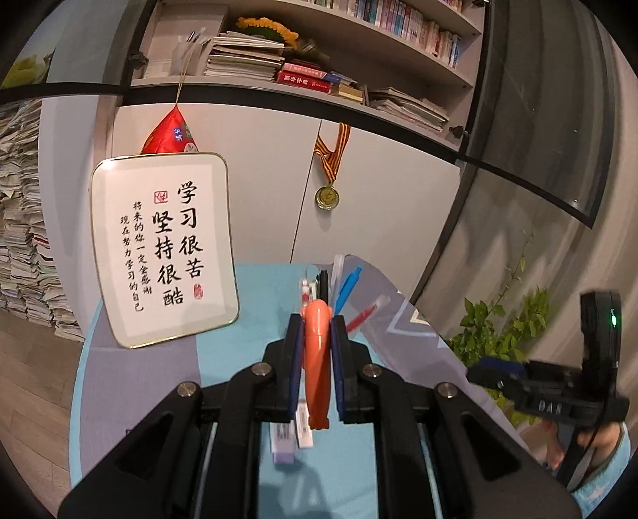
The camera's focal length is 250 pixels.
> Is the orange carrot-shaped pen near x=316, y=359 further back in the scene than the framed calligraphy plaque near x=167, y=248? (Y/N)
N
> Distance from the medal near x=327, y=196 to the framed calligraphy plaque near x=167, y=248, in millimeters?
~439 millimeters
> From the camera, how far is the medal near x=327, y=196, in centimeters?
Maybe 61.8 centimeters.
